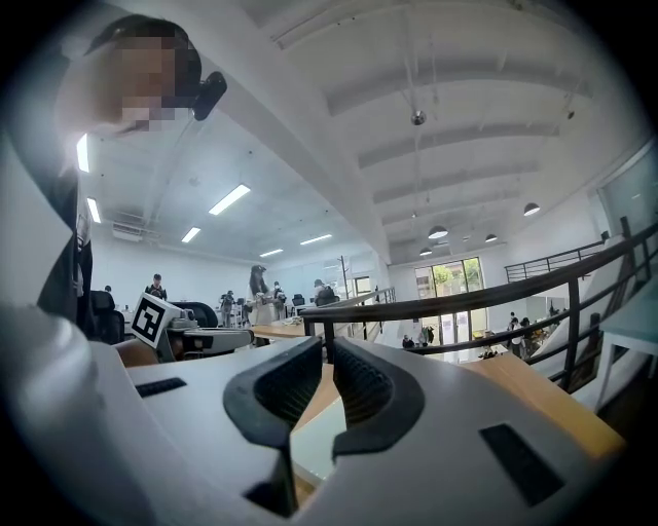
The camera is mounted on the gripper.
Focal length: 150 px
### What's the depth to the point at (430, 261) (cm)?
The point at (430, 261) sits about 639 centimetres away.

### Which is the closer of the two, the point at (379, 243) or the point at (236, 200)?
It's the point at (236, 200).

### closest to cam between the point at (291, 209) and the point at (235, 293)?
The point at (291, 209) sits closer.

